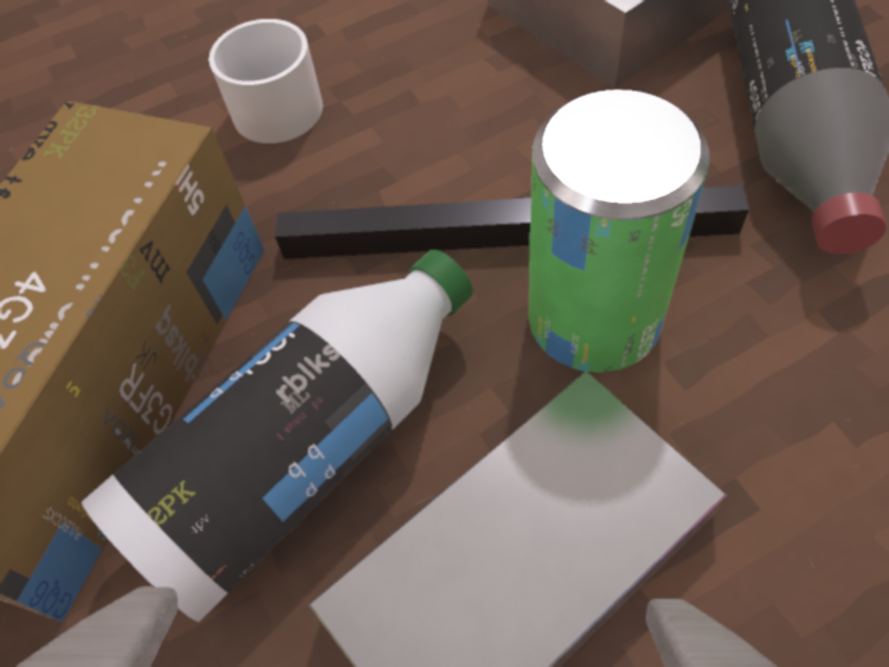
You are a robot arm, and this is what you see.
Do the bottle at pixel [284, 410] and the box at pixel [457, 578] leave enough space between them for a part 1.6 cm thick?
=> Yes
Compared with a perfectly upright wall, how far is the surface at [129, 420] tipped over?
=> Approx. 0°
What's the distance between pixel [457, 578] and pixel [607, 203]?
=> Approx. 15.5 cm
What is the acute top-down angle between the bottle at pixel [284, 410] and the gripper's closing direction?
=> Approx. 48°
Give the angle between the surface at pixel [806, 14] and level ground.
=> Approx. 15°
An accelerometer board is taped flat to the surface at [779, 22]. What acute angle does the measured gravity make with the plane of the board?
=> Approx. 52°
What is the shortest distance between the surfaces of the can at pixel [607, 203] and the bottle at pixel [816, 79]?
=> Approx. 7.5 cm
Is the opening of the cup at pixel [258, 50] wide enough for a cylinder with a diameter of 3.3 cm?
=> Yes
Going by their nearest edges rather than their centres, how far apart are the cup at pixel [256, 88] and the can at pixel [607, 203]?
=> Approx. 18.4 cm
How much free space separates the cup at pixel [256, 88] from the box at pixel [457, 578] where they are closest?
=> Approx. 24.2 cm
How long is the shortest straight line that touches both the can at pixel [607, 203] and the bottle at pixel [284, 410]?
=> Approx. 2.7 cm
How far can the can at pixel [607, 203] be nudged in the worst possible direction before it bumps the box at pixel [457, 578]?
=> Approx. 1.1 cm
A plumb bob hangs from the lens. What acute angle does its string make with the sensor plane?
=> Approx. 58°
